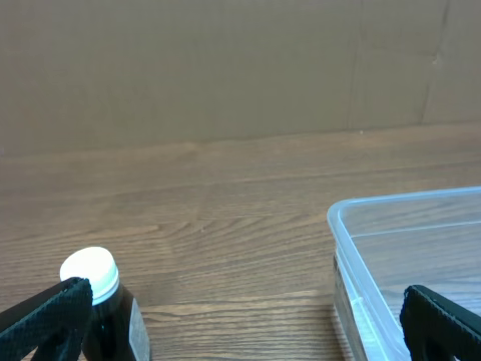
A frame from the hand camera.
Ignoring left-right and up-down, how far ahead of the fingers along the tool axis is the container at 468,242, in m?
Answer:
Around 0.161 m.
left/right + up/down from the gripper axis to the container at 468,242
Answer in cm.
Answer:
Right: 19.6 cm, then down: 10.1 cm.
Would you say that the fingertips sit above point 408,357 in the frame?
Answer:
Yes.
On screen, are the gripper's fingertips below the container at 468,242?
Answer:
Yes.
